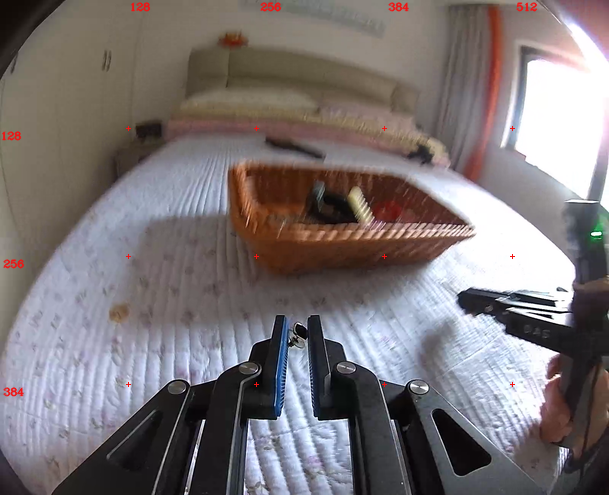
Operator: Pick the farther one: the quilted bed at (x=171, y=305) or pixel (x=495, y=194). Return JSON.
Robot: {"value": "pixel (x=495, y=194)"}
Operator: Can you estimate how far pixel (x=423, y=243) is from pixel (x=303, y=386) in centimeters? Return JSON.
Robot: {"value_cm": 17.8}
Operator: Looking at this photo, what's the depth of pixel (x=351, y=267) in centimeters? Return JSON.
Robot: {"value_cm": 23.8}
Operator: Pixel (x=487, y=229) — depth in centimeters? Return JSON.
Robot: {"value_cm": 45.3}
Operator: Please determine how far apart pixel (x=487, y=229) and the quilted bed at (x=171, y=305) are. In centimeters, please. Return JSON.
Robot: {"value_cm": 65.6}
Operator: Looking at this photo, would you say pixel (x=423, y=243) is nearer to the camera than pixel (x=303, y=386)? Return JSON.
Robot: {"value": false}
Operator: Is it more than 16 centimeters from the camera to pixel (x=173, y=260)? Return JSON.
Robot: {"value": true}
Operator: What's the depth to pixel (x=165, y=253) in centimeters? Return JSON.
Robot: {"value_cm": 21.6}
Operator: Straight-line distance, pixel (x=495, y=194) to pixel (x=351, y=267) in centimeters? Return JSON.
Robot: {"value_cm": 208.0}
